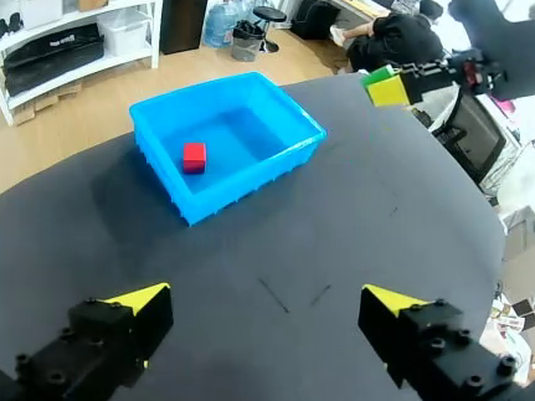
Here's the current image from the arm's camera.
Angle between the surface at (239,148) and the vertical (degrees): 88°
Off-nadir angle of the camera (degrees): 36°
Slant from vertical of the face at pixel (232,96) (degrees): 3°
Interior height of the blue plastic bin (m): 0.069 metres
